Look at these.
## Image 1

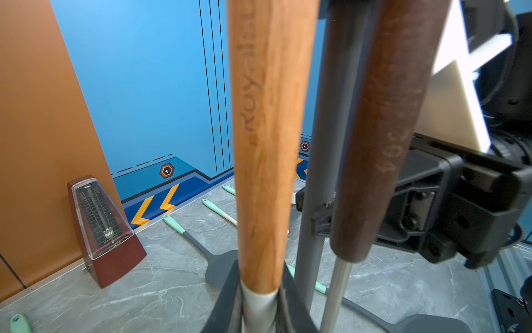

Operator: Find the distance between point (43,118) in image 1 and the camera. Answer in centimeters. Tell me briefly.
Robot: Point (43,118) in image 1 sits about 35.6 centimetres away.
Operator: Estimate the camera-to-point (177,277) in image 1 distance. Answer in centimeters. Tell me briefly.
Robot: Looks like 39.6 centimetres.
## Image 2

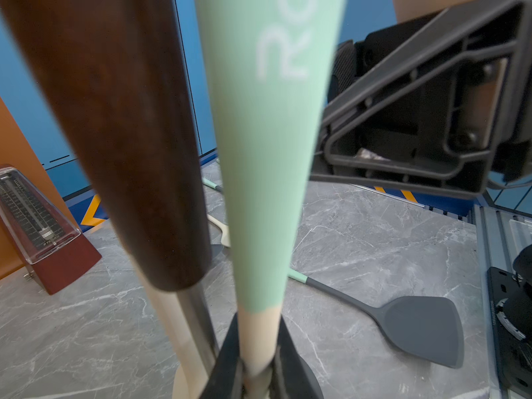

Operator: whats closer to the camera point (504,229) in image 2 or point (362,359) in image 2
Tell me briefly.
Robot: Point (362,359) in image 2, by the look of it.
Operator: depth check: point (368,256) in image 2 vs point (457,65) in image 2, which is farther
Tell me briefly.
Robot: Point (368,256) in image 2, by depth.
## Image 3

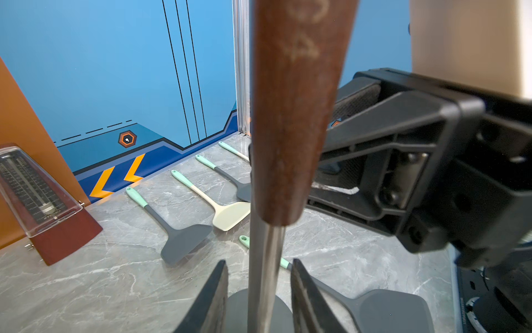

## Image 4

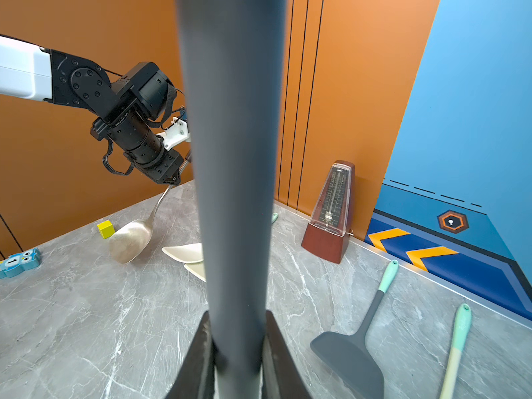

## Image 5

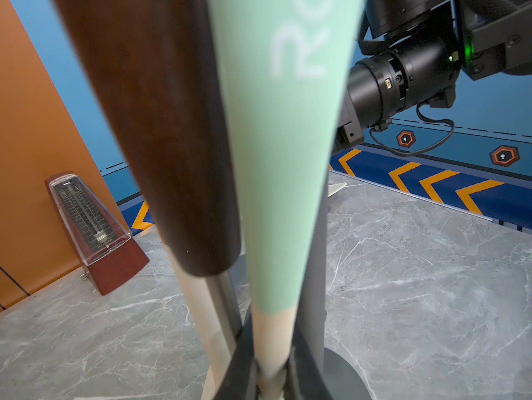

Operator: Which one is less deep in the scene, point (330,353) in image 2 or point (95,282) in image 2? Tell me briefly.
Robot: That would be point (330,353) in image 2.
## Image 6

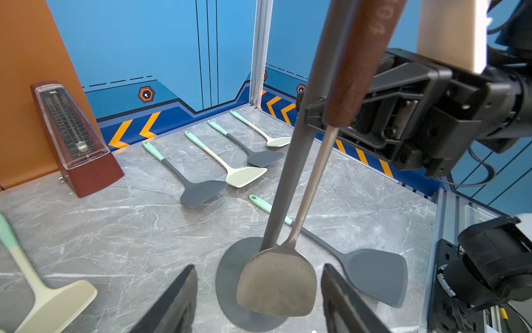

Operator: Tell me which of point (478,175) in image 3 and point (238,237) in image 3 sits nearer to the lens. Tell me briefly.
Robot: Point (478,175) in image 3 is closest.
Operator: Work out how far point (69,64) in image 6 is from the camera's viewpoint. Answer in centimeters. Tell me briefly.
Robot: 40.1 centimetres, roughly.
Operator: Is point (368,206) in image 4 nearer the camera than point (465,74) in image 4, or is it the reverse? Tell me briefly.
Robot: The nearer one is point (465,74) in image 4.
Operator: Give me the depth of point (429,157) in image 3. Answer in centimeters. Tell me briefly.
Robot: The camera is 7.4 centimetres from point (429,157) in image 3.
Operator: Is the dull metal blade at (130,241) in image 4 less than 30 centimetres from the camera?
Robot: No
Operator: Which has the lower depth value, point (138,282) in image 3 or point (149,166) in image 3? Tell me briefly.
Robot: Point (138,282) in image 3, it seems.
